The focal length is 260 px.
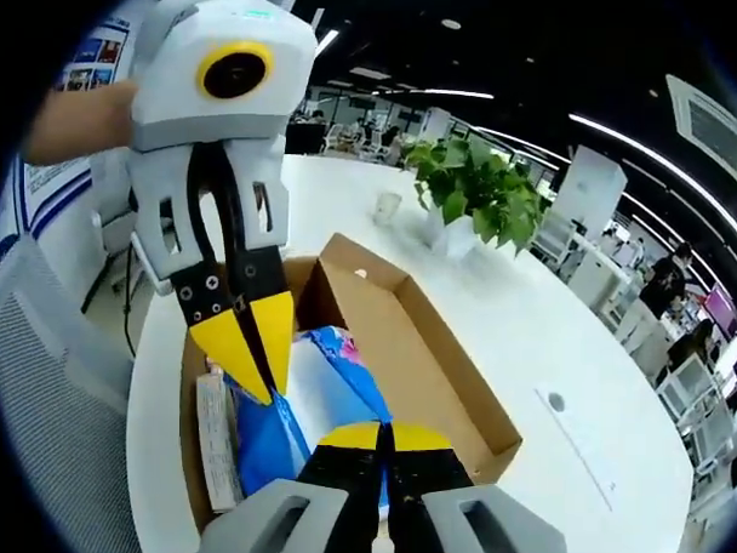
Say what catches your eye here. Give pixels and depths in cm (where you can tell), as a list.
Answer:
- paper cup (388, 209): 69.7 cm
- open brown cardboard shoe box (453, 389): 28.2 cm
- potted plant (470, 189): 50.5 cm
- grey mesh chair (46, 402)

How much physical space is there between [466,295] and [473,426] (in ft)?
1.02

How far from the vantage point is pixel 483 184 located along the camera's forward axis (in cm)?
49.2

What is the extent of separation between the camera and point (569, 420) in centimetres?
27.7

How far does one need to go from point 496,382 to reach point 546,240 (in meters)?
3.05

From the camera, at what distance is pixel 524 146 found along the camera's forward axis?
180.97 inches

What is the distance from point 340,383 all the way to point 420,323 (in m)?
0.24

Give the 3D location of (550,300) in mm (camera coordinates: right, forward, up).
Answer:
(540, 622, -58)

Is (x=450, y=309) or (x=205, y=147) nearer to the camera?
(x=205, y=147)

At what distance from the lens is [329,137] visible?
4549 millimetres

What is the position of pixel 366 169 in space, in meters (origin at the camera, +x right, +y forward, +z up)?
(-0.017, 1.390, 0.620)

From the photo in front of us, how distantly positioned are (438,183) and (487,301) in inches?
11.27

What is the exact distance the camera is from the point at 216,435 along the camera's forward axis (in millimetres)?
140

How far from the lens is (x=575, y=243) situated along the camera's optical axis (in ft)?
7.73

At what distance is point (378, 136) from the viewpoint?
4867 mm

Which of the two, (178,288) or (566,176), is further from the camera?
(566,176)

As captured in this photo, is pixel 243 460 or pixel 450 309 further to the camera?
pixel 450 309

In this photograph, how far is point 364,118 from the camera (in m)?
5.20
